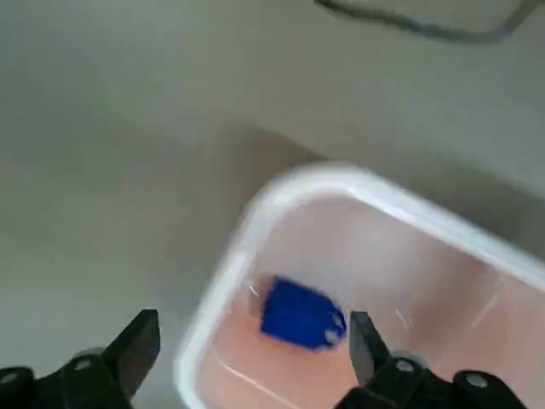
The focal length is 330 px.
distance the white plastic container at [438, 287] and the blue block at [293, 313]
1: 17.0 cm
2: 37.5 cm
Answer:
1
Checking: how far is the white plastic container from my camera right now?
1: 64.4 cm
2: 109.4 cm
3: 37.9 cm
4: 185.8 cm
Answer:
3
